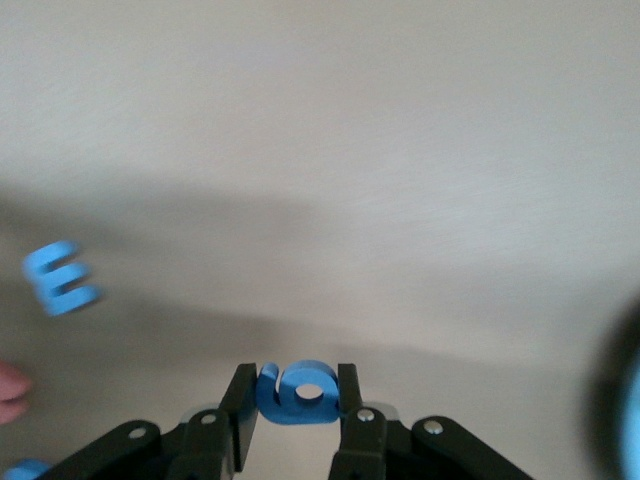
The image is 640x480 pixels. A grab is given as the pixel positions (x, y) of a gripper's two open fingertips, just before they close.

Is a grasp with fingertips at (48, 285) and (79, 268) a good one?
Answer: No

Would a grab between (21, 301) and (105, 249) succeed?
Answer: Yes

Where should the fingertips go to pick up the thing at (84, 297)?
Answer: [[26, 294], [101, 258]]

